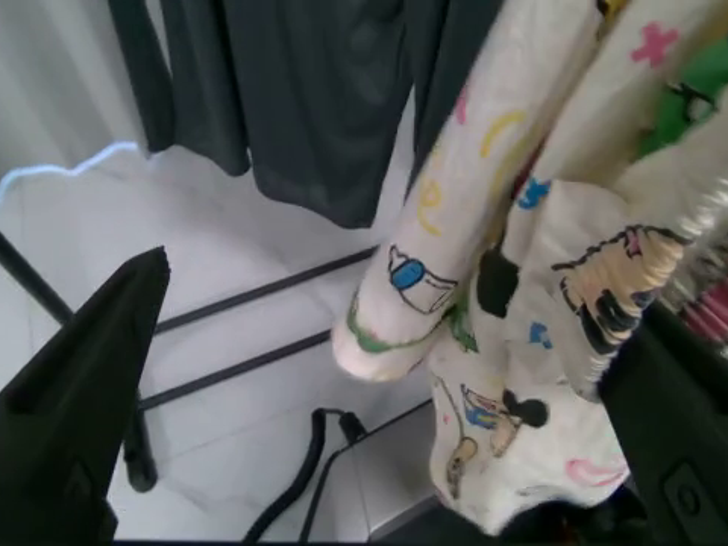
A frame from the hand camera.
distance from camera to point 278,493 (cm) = 76.8
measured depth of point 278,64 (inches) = 20.2
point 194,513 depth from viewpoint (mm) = 745
